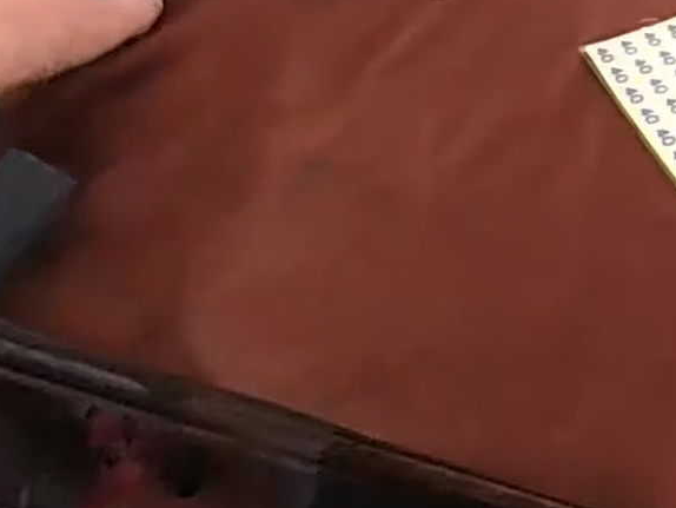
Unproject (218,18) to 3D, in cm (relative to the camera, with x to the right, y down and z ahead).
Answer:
(-6.0, -12.1, 45.5)

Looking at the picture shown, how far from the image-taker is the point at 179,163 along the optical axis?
1.338ft

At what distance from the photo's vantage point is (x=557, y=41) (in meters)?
0.421

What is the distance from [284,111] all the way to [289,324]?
110 mm

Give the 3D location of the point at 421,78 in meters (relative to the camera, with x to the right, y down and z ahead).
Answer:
(0.040, -0.085, 0.423)

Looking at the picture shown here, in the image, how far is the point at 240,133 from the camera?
414mm

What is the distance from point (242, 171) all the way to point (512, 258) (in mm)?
127

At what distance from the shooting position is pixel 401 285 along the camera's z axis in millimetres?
364

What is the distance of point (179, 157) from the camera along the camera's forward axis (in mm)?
410

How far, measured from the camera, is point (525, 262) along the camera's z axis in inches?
14.27

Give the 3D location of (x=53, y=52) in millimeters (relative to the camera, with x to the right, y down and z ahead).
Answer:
(-120, -88, 394)

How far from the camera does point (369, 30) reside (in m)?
0.441

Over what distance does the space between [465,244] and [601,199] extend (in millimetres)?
64

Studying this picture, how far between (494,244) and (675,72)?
0.134m

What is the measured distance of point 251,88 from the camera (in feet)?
1.408

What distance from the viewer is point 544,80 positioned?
1.352 ft

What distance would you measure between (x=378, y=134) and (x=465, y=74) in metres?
0.055
